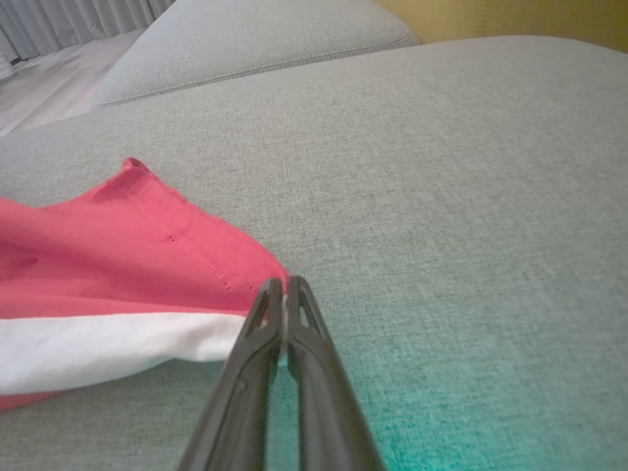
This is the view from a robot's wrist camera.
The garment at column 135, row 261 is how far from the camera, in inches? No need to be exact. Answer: Looks like 5 in.
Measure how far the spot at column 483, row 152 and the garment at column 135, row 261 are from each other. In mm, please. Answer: Estimated: 173 mm.
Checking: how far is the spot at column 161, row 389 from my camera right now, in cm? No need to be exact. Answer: The depth is 10 cm.
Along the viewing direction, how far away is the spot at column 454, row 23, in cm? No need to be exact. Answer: Roughly 49 cm.
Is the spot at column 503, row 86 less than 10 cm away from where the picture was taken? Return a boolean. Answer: False
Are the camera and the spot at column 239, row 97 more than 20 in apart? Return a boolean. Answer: False
